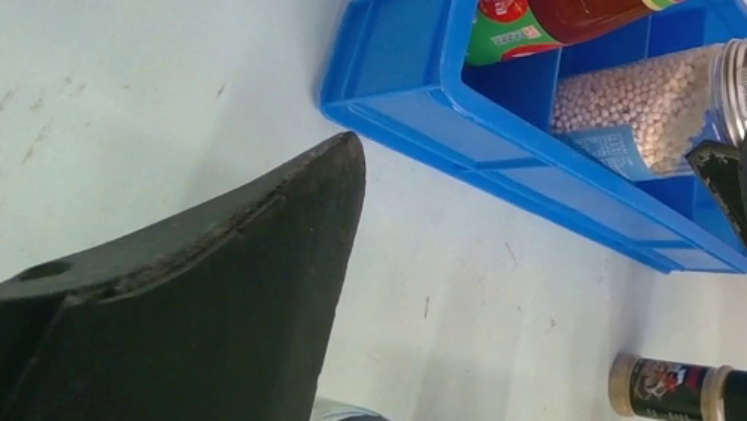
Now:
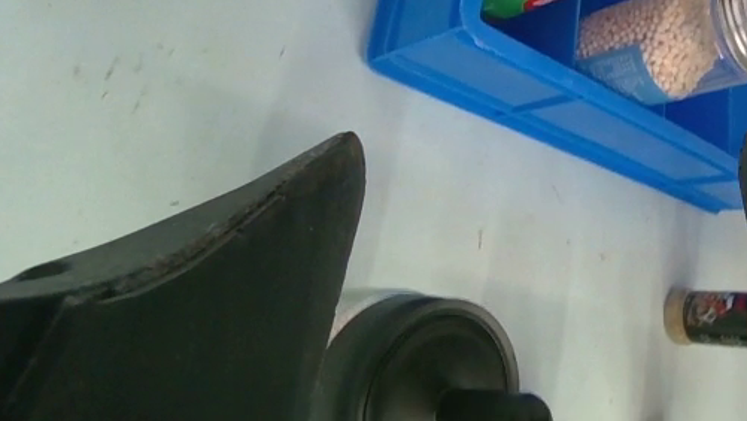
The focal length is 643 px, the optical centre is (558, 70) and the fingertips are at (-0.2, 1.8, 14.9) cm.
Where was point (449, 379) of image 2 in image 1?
out of view
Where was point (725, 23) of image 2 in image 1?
[727, 105]
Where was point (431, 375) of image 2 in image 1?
out of view
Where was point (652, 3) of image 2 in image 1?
[646, 79]
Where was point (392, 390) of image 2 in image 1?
out of view
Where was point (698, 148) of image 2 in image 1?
[670, 222]
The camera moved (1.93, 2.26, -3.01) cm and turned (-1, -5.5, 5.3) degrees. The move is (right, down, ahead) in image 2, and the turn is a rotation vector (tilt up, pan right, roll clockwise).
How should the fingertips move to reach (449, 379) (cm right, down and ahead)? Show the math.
Match in image 1: out of view, so can't triangulate
Estimated depth ~ 18.8 cm
Right of the camera = (x - centre x) * depth / focal length = (449 - 558) * 18.8 / 643 = -3.2 cm
Down from the camera = (y - centre y) * depth / focal length = (379 - 70) * 18.8 / 643 = 9.0 cm
From the fingertips = (right, down, depth) - fingertips = (-3.2, 9.0, 18.8) - (-0.2, 1.8, 14.9) = (-3.0, 7.2, 3.9) cm
Would closing now pinch that exact spot? no
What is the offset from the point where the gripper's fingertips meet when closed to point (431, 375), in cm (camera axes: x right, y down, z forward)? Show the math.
Match in image 1: out of view, so can't triangulate
Estimated depth ~ 18.4 cm
Right of the camera = (x - centre x) * depth / focal length = (431 - 558) * 18.4 / 643 = -3.6 cm
Down from the camera = (y - centre y) * depth / focal length = (375 - 70) * 18.4 / 643 = 8.7 cm
From the fingertips = (right, down, depth) - fingertips = (-3.6, 8.7, 18.4) - (-0.2, 1.8, 14.9) = (-3.4, 6.9, 3.5) cm
Would closing now pinch that exact spot? no
